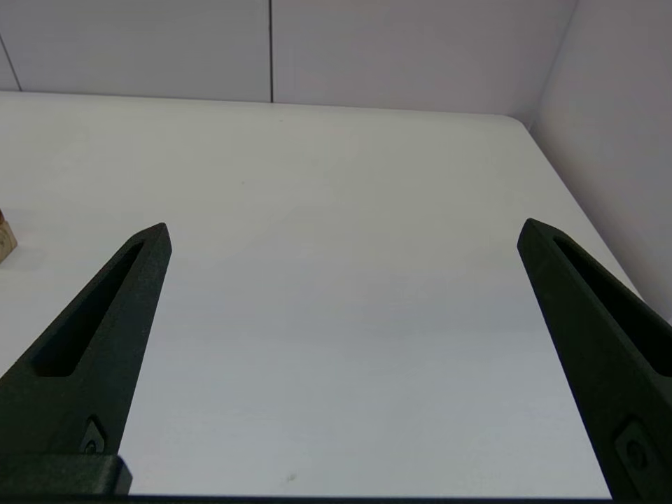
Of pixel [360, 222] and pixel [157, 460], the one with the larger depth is pixel [360, 222].
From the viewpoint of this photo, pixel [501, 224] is 48 cm away.
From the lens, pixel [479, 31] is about 59 cm away.
